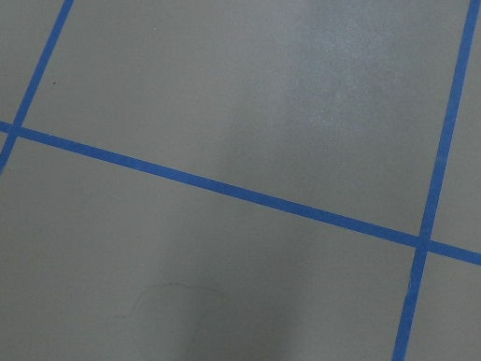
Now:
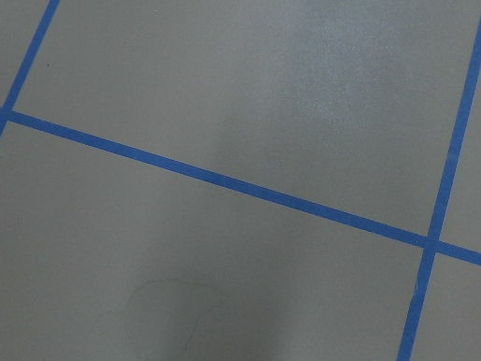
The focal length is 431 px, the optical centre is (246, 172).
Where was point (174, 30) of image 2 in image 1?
[172, 46]
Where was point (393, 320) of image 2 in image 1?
[388, 317]
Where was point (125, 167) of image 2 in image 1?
[129, 178]
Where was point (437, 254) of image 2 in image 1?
[429, 253]
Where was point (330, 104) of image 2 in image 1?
[322, 112]
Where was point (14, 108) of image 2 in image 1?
[23, 125]
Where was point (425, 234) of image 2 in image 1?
[417, 234]
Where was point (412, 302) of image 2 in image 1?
[406, 300]
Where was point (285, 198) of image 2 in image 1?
[281, 203]
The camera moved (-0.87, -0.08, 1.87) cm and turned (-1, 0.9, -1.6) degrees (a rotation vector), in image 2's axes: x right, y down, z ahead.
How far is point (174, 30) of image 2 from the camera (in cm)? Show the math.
In image 1: (172, 46)
Lens distortion: small
Without the rotation = (172, 46) rotated by (1, -0.9, 1.6) degrees = (168, 35)
Shift in x = 168 - 174 = -6 px, too small to triangulate
Depth: about 41.0 cm
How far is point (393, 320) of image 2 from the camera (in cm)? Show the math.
In image 1: (388, 317)
Lens distortion: small
Without the rotation = (388, 317) rotated by (1, -0.9, 1.6) degrees = (376, 312)
Shift in x = 376 - 393 = -17 px
Pixels from centre = 376 - 246 = 130 px
Depth = (focal length * move right - pixels from centre * move ahead) / shift = (431 * (-0.87) - 130 * 1.87) / (-17) = (-374.97 - 243.1) / (-17) = -618.07 / (-17) = 36.4 cm
